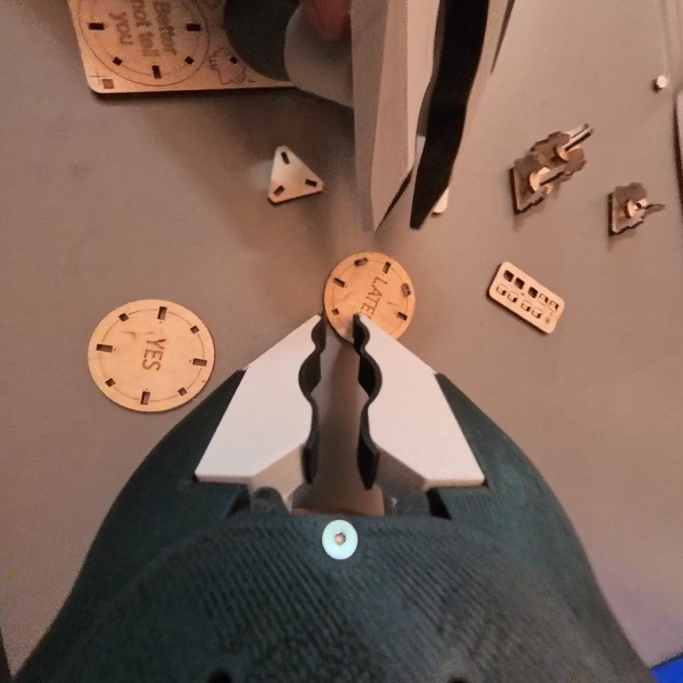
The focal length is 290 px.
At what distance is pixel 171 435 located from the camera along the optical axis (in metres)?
0.073

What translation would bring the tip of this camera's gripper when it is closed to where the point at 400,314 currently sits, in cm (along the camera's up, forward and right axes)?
(0.1, 1.1, 3.4)

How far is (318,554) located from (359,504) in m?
0.127

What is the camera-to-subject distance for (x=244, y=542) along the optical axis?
0.162 feet

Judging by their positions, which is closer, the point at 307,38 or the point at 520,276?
the point at 307,38

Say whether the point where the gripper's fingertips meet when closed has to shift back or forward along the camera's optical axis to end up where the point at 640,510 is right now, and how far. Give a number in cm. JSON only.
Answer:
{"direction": "forward", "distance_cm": 5.5}

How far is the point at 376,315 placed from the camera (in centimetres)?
16.0

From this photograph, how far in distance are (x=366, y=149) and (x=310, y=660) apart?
122mm

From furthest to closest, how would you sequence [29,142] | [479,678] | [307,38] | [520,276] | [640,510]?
[640,510]
[520,276]
[29,142]
[307,38]
[479,678]

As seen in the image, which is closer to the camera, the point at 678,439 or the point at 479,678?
the point at 479,678

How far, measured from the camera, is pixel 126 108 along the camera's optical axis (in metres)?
0.133

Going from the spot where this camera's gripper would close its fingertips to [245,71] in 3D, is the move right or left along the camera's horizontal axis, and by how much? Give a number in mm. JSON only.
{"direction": "left", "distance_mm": 47}

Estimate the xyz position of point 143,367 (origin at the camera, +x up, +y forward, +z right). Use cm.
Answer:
(-1.2, 13.5, -9.3)

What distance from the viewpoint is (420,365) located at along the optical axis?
3.85 inches

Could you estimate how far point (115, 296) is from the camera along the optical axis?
13.4cm

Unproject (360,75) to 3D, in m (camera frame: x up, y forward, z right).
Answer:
(0.079, 0.084, 0.006)

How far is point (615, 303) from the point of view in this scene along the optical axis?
0.658ft

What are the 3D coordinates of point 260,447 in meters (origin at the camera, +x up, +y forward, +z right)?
(-0.026, 0.070, -0.020)

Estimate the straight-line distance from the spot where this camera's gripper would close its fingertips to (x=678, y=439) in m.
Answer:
0.275

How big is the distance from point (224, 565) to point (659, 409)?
301 millimetres

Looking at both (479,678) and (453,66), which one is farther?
(453,66)

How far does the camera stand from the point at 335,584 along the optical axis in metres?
0.045

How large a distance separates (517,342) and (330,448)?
0.442 ft

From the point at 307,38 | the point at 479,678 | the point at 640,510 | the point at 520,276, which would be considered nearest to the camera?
the point at 479,678

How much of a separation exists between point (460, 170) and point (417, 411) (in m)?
0.162

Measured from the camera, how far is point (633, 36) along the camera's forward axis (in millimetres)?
200

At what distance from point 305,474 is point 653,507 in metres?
0.288
